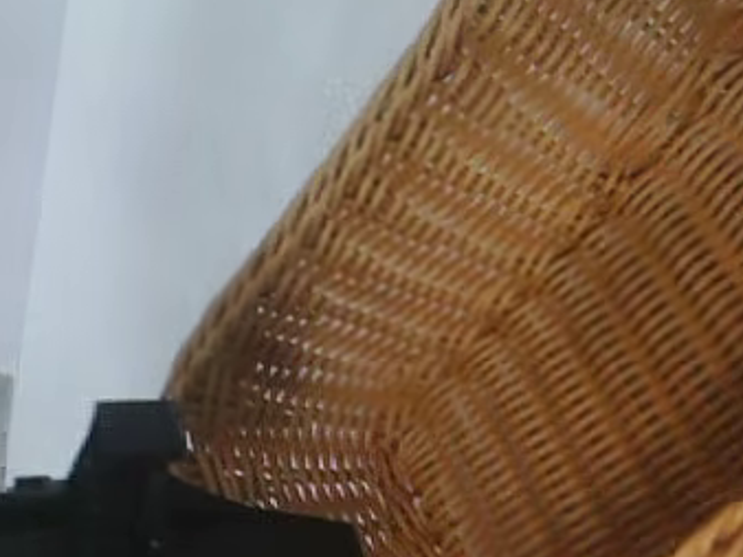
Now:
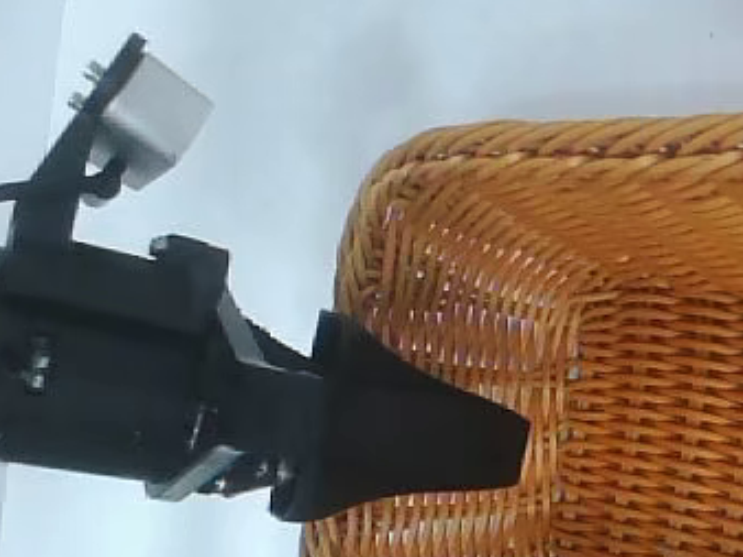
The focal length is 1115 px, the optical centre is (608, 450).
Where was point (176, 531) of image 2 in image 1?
out of view
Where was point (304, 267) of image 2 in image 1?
hidden
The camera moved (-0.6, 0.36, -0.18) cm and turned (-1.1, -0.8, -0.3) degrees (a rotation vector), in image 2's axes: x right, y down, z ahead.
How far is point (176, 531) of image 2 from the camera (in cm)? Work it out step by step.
Match in image 1: out of view, so can't triangulate
Estimated depth ~ 55.9 cm
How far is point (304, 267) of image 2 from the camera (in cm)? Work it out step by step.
Match in image 1: hidden, so can't triangulate
Estimated depth ~ 48.6 cm
